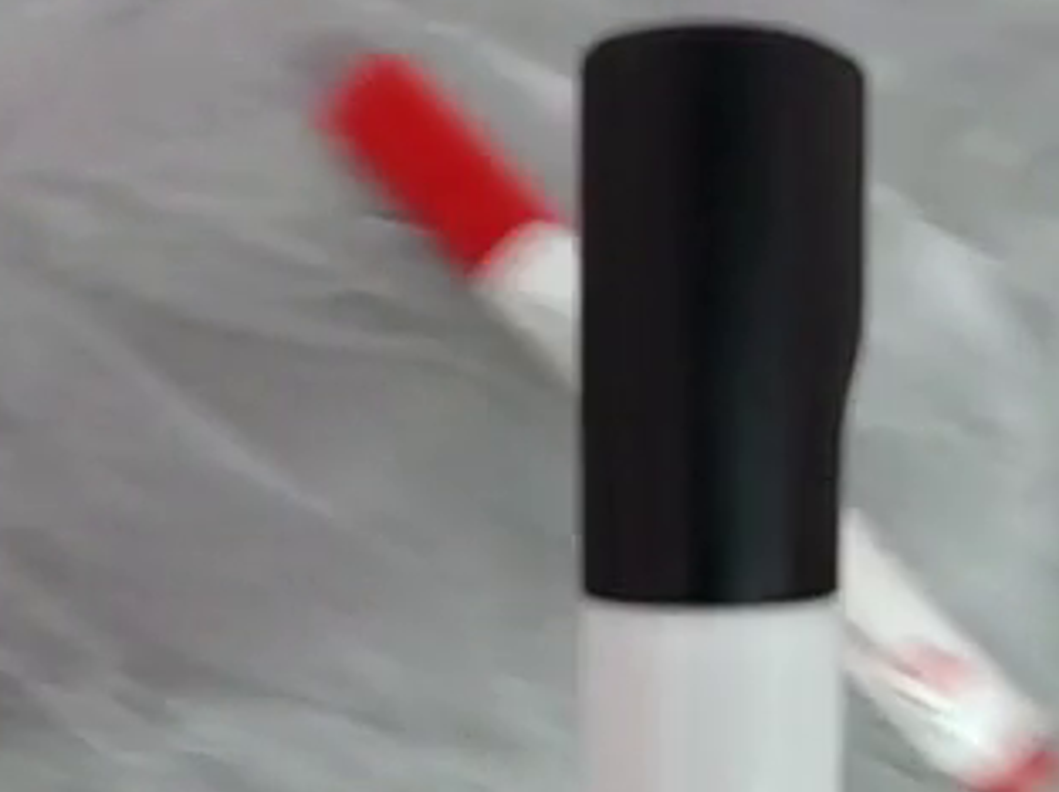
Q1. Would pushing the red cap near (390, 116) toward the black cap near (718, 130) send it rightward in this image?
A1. yes

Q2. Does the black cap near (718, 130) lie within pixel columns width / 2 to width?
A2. yes

